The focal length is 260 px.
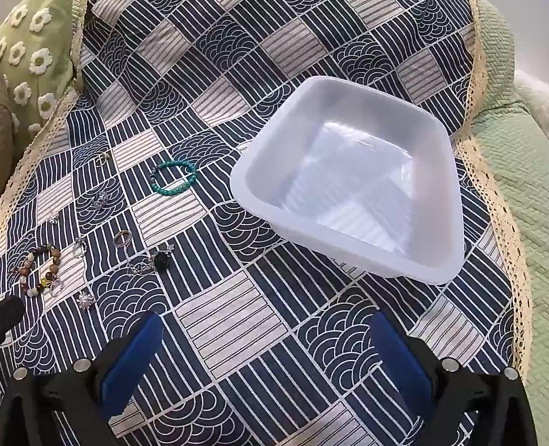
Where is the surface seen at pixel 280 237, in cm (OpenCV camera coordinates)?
(0.6, 1.4, 25.3)

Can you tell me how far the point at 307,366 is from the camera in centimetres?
18.4

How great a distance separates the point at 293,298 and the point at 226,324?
0.203 ft

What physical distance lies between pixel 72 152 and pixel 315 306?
45.3cm

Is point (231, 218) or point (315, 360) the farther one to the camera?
point (231, 218)

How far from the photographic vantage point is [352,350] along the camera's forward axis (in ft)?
0.626

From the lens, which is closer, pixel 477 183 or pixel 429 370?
pixel 429 370

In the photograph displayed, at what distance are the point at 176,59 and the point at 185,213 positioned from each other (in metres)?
0.268

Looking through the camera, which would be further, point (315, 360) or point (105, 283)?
point (105, 283)

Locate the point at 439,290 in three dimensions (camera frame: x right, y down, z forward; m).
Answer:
(0.172, 0.067, 0.219)

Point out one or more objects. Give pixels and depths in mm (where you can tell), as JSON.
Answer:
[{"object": "tray", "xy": [352, 193], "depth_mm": 292}, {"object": "green quilted blanket", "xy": [540, 218]}]

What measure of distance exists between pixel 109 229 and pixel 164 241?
0.077m

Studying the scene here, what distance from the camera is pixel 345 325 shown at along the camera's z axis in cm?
20.4

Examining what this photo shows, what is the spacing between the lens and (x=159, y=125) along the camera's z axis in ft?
1.198

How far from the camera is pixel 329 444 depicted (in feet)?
0.472

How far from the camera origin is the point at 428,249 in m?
0.219

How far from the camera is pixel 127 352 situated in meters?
0.069

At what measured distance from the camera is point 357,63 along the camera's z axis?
0.312 m
